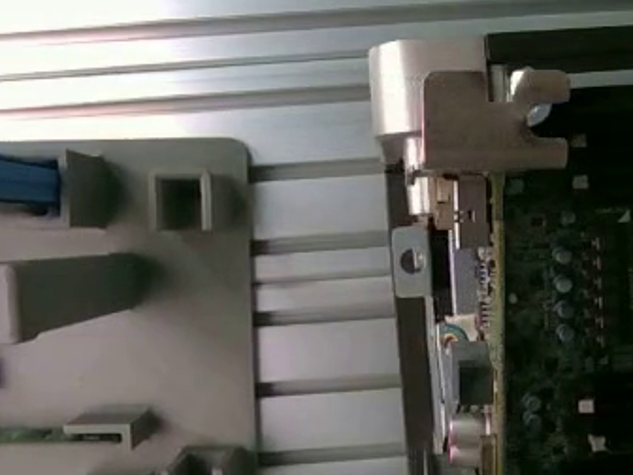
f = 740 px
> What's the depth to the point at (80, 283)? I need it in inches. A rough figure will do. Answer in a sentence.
From the viewpoint of this photo, the point at (80, 283) is 14 in away.
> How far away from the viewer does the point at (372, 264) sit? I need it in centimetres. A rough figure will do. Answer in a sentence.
In this image, the depth of the point at (372, 264) is roughly 41 cm.
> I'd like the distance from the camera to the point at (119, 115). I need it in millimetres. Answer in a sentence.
The point at (119, 115) has a depth from the camera of 427 mm.
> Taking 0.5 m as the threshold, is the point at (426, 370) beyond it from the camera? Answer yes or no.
No
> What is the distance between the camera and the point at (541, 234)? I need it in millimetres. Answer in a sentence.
Looking through the camera, the point at (541, 234) is about 379 mm away.
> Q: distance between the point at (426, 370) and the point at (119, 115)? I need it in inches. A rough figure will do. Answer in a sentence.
The distance separating the point at (426, 370) and the point at (119, 115) is roughly 9 in.
